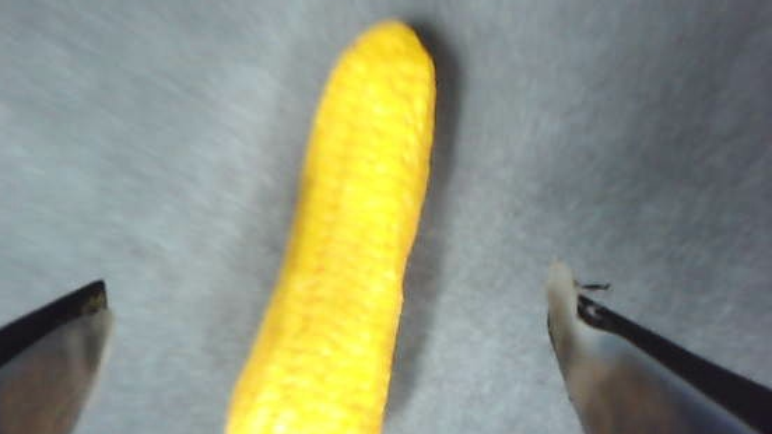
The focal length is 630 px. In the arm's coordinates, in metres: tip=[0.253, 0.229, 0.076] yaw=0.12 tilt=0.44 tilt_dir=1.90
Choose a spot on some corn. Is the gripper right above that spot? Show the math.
Corn: pixel (346, 249)
Where the gripper would land: (345, 284)
Error right in the image ~ 0.000 m
Error up in the image ~ 0.009 m
Image right, in the arm's axes = (cos(yaw), sin(yaw)) = (cos(0.12), sin(0.12)) = (0.993, 0.120)
Image up, in the arm's axes = (-sin(yaw), cos(yaw)) = (-0.120, 0.993)
Move = error right * image right + error up * image up = 0.000 * (0.993, 0.120) + 0.009 * (-0.120, 0.993) = (-0.001, 0.009) m
Target = tip + move = (0.253, 0.229) + (-0.001, 0.009) = (0.252, 0.238) m
Length of the move = sqrt((-0.001)**2 + 0.009**2) = 0.009 m
Lined up (within 0.02 m)? 0.009 < 0.02, so yes
